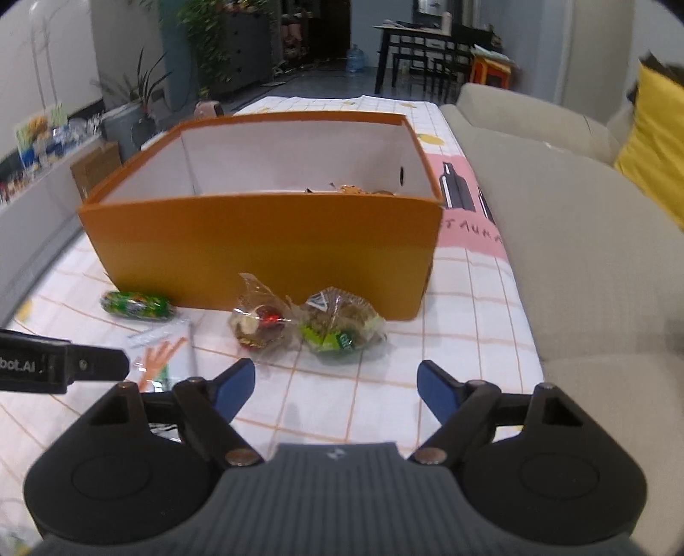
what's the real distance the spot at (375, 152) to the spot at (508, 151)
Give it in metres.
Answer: about 0.426 metres
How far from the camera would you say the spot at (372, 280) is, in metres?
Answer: about 0.233 metres
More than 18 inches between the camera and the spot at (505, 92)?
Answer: yes
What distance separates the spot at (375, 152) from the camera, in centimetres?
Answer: about 36.6 centimetres
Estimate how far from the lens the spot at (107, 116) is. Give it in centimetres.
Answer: about 121.0 centimetres
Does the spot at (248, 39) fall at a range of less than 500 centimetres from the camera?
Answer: yes
